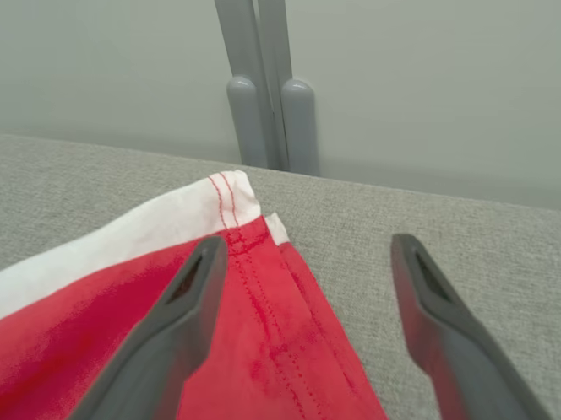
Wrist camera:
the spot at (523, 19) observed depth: 360 mm
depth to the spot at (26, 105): 618 mm
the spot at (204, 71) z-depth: 499 mm
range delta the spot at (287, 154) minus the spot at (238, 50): 94 mm
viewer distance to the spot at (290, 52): 451 mm
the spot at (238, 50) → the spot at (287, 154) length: 151 mm
